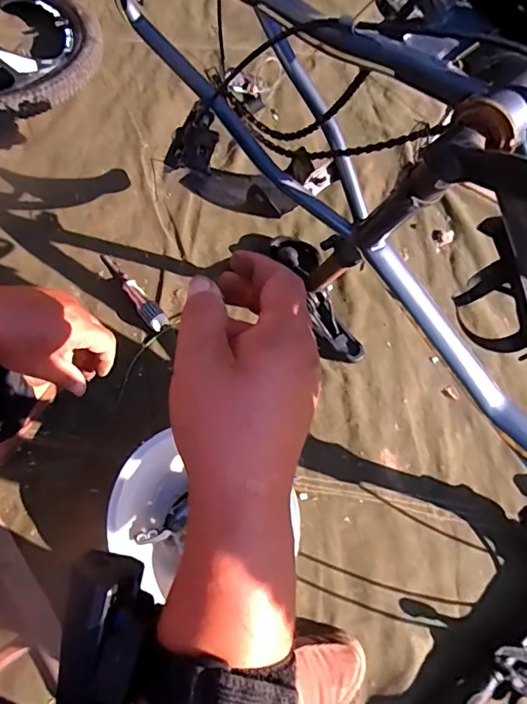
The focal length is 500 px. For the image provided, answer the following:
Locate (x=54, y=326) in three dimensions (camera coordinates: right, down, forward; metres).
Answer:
(-0.182, -0.024, 0.413)

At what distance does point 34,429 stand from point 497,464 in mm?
704

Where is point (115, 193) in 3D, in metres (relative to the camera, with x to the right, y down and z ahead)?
(-0.289, -0.311, 0.918)

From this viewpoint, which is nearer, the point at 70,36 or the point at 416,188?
the point at 416,188

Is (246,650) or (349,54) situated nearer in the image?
(246,650)

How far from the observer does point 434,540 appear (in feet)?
2.49

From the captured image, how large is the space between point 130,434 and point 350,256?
434mm

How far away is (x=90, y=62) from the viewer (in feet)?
3.04

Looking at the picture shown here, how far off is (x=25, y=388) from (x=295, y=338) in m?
0.59

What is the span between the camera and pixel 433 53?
1.064 feet

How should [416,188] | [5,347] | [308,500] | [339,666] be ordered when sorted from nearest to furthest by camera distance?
1. [5,347]
2. [416,188]
3. [339,666]
4. [308,500]

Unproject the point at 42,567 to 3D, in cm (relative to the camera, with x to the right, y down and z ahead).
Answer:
(-31.9, 30.4, 71.2)

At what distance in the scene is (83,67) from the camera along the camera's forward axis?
0.90 metres

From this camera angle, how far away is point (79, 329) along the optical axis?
1.407 ft

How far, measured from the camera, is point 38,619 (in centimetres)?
68.7

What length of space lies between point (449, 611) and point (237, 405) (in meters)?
0.65

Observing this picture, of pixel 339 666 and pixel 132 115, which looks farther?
pixel 132 115

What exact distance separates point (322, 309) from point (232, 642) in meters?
0.66

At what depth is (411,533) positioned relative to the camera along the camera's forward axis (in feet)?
2.49

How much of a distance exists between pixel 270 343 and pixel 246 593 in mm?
108

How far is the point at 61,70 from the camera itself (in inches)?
35.11

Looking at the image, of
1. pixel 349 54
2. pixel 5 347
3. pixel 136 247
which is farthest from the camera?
pixel 136 247

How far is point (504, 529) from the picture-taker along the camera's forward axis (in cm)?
77.1
